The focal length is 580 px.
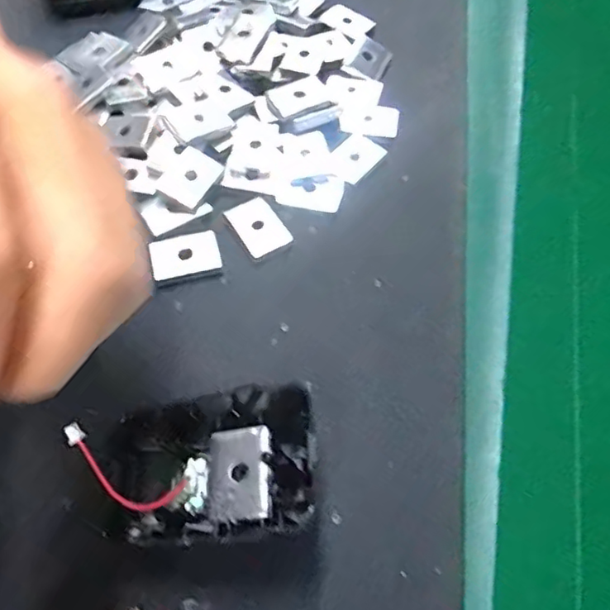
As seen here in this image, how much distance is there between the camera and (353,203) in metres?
0.26

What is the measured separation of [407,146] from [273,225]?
0.271ft

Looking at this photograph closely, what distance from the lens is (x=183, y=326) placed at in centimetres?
23.2

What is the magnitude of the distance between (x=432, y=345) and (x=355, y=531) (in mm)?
78

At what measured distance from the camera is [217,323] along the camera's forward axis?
236 millimetres

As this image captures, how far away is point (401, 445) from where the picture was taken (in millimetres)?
209

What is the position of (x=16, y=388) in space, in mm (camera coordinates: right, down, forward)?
(-62, 18, 124)

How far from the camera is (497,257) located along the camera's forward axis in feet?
0.83

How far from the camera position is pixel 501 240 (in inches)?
10.19

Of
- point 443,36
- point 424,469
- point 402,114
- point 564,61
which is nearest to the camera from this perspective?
point 424,469

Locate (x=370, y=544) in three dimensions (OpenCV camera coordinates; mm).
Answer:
(22, 79, 190)

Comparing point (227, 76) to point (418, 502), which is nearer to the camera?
point (418, 502)

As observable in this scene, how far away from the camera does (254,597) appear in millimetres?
183

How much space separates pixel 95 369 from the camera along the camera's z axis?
0.709 ft

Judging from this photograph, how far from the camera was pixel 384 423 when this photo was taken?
0.703 feet

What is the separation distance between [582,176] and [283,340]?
0.63 meters

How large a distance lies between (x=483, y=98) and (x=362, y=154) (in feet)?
0.28

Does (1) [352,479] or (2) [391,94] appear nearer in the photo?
(1) [352,479]

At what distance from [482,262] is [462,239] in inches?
0.53

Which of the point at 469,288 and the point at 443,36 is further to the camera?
the point at 443,36

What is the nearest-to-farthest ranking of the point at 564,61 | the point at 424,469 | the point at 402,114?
1. the point at 424,469
2. the point at 402,114
3. the point at 564,61

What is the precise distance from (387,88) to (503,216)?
0.311ft

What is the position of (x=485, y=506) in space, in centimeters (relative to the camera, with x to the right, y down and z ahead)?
(6.2, 7.0, 20.0)
